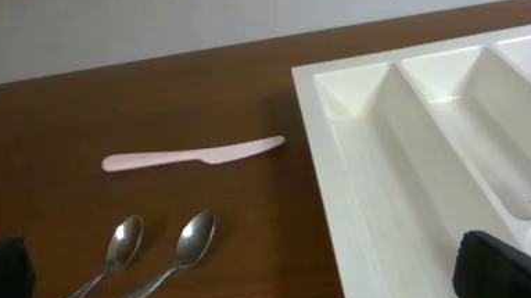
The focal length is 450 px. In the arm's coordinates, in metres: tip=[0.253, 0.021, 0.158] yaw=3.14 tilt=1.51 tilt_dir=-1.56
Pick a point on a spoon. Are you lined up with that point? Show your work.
Spoon: pixel (194, 241)
Where the gripper would land if lowered vertically: below the picture
Gap right in the picture: about -0.064 m
Gap up in the picture: about 0.157 m
Picture right, in the arm's axes = (cos(yaw), sin(yaw)) = (cos(3.14), sin(3.14)) = (-1.000, 0.002)
Picture up, in the arm's axes = (-sin(yaw), cos(yaw)) = (-0.002, -1.000)
Move = gap right * picture right + gap up * picture up = -0.064 * (-1.000, 0.002) + 0.157 * (-0.002, -1.000) = (0.064, -0.157) m
Target = tip + move = (0.253, 0.021) + (0.064, -0.157) = (0.317, -0.136) m
Distance to move = sqrt(0.064^2 + (-0.157)^2) = 0.170 m
Lined up (within 0.02 m)? 0.170 >= 0.02, so no
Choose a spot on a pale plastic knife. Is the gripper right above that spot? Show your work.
Pale plastic knife: pixel (222, 154)
Where the gripper would land if lowered vertically: below the picture
Gap right in the picture: about -0.051 m
Gap up in the picture: about 0.267 m
Picture right, in the arm's axes = (cos(yaw), sin(yaw)) = (cos(3.14), sin(3.14)) = (-1.000, 0.002)
Picture up, in the arm's axes = (-sin(yaw), cos(yaw)) = (-0.002, -1.000)
Move = gap right * picture right + gap up * picture up = -0.051 * (-1.000, 0.002) + 0.267 * (-0.002, -1.000) = (0.050, -0.267) m
Target = tip + move = (0.253, 0.021) + (0.050, -0.267) = (0.303, -0.246) m
Distance to move = sqrt(0.050^2 + (-0.267)^2) = 0.272 m
Lined up (within 0.02 m)? 0.272 >= 0.02, so no
